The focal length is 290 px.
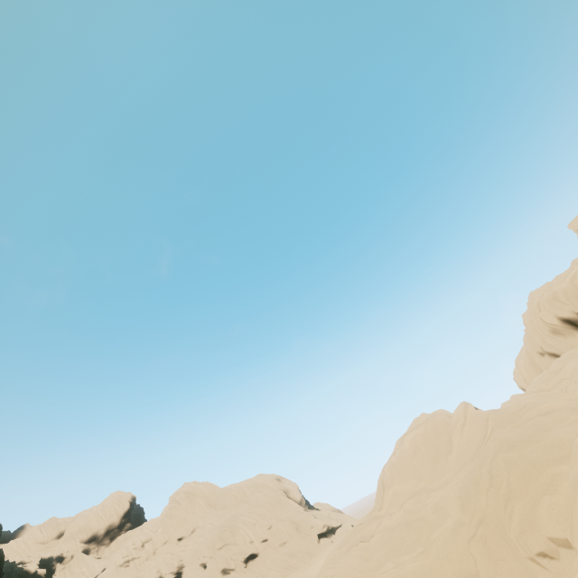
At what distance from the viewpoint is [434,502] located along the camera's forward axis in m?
16.0

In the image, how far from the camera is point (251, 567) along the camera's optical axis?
179ft

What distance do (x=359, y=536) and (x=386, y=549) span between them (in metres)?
3.29

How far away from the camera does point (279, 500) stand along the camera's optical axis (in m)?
65.8

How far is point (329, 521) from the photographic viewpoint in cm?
6009

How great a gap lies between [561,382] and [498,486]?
1121 centimetres

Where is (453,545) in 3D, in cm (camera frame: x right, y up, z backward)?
(790, -1231, -1384)

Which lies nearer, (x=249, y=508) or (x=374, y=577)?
(x=374, y=577)

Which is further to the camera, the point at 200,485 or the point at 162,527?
the point at 200,485

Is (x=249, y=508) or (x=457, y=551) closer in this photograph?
(x=457, y=551)

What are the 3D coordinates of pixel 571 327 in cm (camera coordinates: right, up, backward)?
(2443, -332, -2502)

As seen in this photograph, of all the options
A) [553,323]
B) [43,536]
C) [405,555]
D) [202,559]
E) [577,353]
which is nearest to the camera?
[405,555]

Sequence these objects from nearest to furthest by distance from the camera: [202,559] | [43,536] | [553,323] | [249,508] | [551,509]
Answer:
[551,509] < [553,323] < [202,559] < [249,508] < [43,536]

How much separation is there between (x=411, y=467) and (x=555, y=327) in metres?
18.7

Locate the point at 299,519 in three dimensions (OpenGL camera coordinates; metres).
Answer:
(2.16, -47.93, -60.03)

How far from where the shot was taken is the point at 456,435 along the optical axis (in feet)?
59.0

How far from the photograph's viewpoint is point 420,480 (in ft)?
61.9

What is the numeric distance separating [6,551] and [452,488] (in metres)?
104

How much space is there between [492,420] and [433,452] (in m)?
4.88

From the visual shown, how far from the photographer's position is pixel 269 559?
55.1m

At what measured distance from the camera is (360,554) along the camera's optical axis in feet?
57.9

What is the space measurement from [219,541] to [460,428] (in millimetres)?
64373

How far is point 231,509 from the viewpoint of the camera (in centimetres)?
6681
